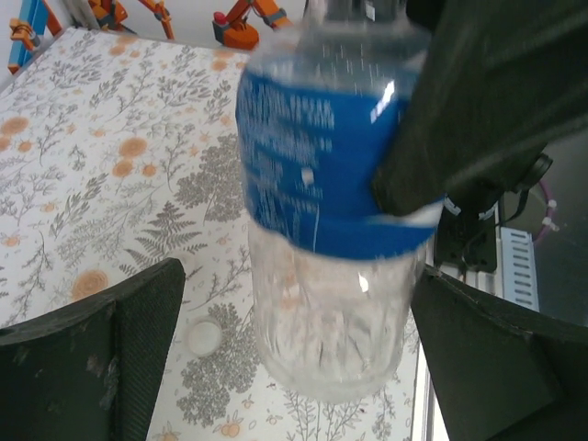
Query: Which of these is closer to the viewer: pixel (314, 223) or pixel (434, 107)?
Result: Pixel (434, 107).
Query: how far away is pixel (271, 211) from the camera in this shot
Result: Approximately 0.106 meters.
Query: Relative to pixel (36, 369), how far back does pixel (533, 273) sit?
Result: Approximately 0.353 meters.
Query: Pixel (434, 107) is how far from pixel (459, 150)?
Result: Approximately 0.013 meters.
Query: Pixel (459, 150) is how far from the camera?
Result: Approximately 0.079 meters.
Query: Pixel (356, 175) is how far from the camera?
Result: Approximately 0.085 meters.
Query: Estimate the distance that separates pixel (36, 369) and pixel (533, 273).
Result: Approximately 0.486 meters.
